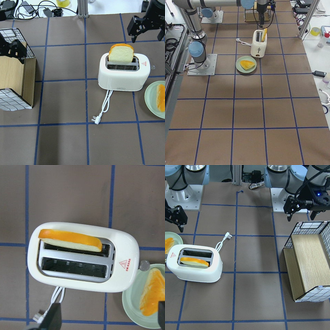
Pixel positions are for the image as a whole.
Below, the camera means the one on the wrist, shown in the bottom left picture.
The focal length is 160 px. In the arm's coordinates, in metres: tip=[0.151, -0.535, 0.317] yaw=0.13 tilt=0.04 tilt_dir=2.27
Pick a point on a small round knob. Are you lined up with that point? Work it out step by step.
Small round knob: at (144, 265)
Spot straight below the gripper: (104, 271)
Offset right in the image ≈ 0.083 m
Offset up in the image ≈ 0.008 m
Image right, in the arm's axes = (cos(yaw), sin(yaw)) = (cos(0.13), sin(0.13)) = (0.992, 0.130)
Image up, in the arm's axes = (-sin(yaw), cos(yaw)) = (-0.130, 0.992)
Move = offset right · image right + offset up · image up = 0.083 · (0.992, 0.130) + 0.008 · (-0.130, 0.992) = (0.081, 0.019) m
New position = tip + move = (0.151, -0.535) + (0.081, 0.019) = (0.232, -0.516) m
Distance to move = √(0.081² + 0.019²) = 0.083 m
Lined up (within 0.02 m)? 0.083 ≥ 0.02, so no
